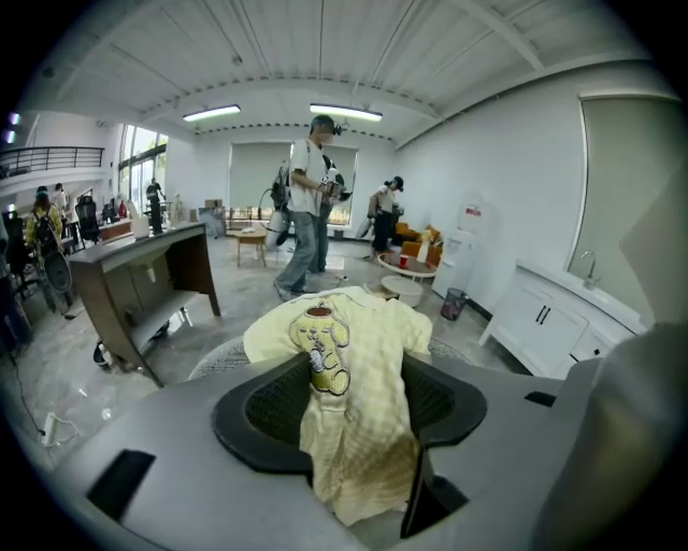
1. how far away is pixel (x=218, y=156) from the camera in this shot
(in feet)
9.5
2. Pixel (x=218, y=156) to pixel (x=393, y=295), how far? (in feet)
16.7
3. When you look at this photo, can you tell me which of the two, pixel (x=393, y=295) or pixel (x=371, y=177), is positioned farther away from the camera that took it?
pixel (x=371, y=177)
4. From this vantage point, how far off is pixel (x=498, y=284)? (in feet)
4.5
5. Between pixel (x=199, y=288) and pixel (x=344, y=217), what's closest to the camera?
pixel (x=199, y=288)
